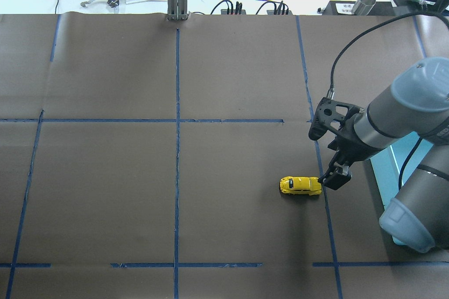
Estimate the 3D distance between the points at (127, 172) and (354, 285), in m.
0.637
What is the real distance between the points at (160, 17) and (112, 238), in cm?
72.9
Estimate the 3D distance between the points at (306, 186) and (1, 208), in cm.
79.7
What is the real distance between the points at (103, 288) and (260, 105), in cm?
66.1
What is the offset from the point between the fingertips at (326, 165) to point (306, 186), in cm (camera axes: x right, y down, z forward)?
-0.6, 5.7, 9.7
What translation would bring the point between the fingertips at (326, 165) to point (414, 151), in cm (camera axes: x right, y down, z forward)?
11.3, -2.8, -11.6
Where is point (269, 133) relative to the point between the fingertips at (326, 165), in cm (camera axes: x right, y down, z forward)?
-7.5, -8.8, 19.4
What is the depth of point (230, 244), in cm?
77.8
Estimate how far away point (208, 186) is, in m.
0.828
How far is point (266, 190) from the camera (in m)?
0.824
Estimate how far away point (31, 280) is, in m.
0.739
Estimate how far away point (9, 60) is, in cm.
97.3
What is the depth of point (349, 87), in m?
0.941
